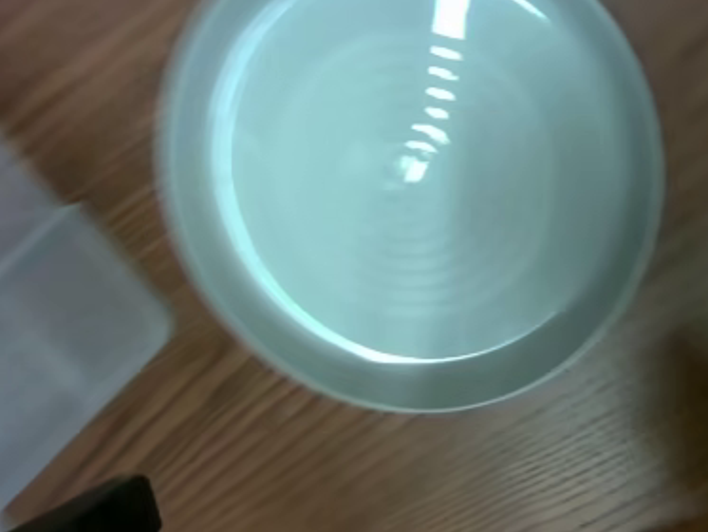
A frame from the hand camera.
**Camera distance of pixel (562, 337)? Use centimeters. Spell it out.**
twenty-four centimetres

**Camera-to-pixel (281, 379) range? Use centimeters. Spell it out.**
twenty-nine centimetres

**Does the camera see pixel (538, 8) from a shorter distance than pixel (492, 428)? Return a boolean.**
true

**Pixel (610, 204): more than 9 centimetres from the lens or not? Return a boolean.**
true

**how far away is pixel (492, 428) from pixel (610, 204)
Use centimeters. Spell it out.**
eleven centimetres

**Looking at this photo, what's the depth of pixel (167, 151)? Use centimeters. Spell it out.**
twenty-seven centimetres

